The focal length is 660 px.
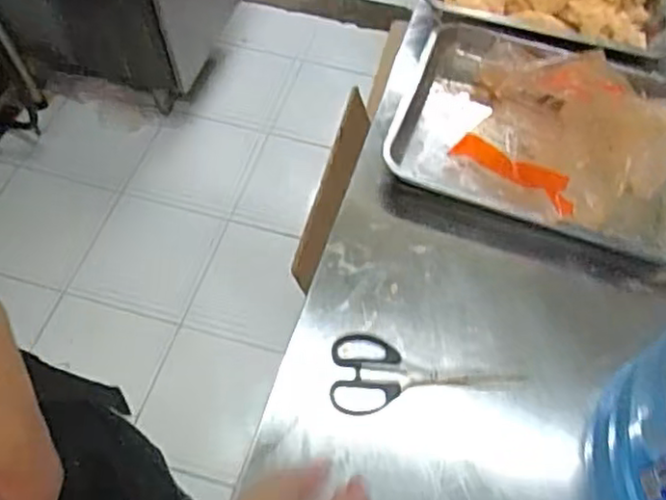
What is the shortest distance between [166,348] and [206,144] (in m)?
0.544

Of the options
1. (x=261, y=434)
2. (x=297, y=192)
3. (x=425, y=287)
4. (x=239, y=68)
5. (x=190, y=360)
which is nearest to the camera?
(x=261, y=434)

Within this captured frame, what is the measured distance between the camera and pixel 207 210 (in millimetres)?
1688

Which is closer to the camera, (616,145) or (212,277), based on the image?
(616,145)

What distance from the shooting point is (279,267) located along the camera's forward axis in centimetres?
161.1

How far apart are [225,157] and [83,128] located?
37.7 centimetres

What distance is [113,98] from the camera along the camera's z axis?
1.754m

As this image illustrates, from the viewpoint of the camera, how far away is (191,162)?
173.7cm

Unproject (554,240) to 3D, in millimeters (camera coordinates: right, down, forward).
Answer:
(265, -12, 779)

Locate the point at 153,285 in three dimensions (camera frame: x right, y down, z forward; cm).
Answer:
(-42.2, 8.2, 160.8)

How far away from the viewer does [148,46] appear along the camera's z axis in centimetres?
167.5

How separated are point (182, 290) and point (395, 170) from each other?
94.2 centimetres

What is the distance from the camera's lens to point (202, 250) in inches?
64.58

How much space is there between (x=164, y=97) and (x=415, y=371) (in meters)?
1.276

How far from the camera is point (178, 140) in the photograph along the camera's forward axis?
5.766 feet

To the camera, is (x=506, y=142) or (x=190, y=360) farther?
(x=190, y=360)

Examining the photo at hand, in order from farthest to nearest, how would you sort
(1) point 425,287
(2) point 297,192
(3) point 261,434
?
1. (2) point 297,192
2. (1) point 425,287
3. (3) point 261,434

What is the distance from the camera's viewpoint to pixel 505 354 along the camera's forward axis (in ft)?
2.323

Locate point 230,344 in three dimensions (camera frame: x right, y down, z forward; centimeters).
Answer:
(-23.0, 21.2, 153.8)

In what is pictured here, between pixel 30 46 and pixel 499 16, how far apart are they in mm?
1293

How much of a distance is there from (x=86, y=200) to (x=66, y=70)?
35.0cm

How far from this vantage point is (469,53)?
89.9 cm
